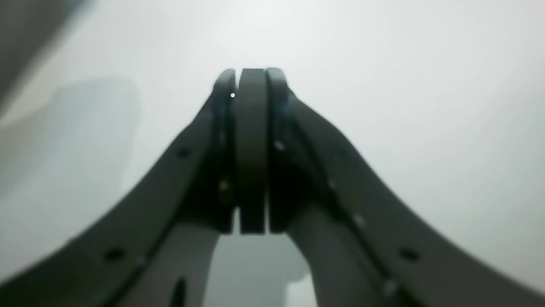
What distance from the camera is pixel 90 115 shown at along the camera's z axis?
0.721 feet

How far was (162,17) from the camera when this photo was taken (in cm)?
20.7

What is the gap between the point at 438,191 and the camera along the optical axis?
0.771ft

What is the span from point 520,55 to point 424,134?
0.070m

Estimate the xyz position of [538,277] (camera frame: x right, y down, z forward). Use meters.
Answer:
(0.171, 0.080, 0.249)

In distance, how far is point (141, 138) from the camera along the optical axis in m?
0.223

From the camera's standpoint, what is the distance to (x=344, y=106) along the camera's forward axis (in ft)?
0.726

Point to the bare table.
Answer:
(431, 5)

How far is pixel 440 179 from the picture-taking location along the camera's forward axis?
0.233 m

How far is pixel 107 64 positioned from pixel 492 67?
0.218 metres

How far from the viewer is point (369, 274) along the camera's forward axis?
60 mm

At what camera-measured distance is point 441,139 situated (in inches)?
8.93

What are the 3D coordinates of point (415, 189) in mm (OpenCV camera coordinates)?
(87, 21, 234)

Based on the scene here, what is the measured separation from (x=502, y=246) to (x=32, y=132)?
29.0 centimetres

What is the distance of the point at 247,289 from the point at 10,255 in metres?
0.142
